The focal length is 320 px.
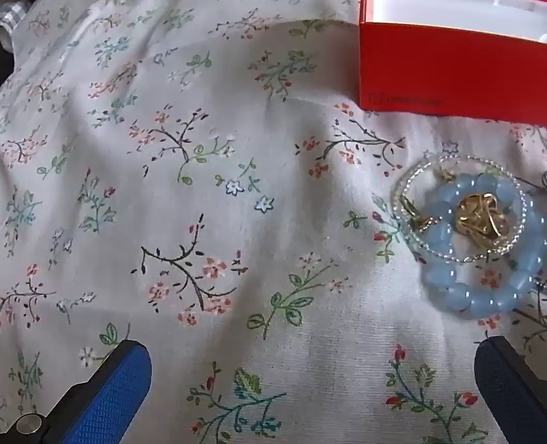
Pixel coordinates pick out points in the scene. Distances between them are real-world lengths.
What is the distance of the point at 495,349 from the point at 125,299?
0.157 meters

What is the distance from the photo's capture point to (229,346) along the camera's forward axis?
0.145 metres

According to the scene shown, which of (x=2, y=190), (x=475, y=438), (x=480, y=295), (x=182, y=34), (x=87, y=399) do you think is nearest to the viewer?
(x=87, y=399)

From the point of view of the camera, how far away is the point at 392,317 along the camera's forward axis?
0.137 m

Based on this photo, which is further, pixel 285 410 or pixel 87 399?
pixel 285 410

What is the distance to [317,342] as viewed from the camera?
137 mm

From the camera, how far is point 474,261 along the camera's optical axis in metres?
0.142

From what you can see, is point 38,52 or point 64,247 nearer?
point 64,247

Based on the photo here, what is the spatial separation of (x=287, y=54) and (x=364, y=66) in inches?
2.88

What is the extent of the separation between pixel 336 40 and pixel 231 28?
0.087m

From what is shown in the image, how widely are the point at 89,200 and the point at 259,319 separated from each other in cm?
13.5

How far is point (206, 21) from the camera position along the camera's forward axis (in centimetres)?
28.0

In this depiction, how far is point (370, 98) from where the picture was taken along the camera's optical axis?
19.3cm

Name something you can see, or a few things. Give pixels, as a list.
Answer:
- blue bead bracelet (485, 239)
- clear bead strand (465, 208)

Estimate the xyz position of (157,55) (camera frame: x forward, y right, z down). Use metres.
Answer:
(0.272, -0.096, -0.134)

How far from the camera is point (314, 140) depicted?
19.1cm

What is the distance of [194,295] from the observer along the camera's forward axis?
16.3cm

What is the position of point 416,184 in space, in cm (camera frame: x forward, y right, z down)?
(17.1, 6.9, -1.8)
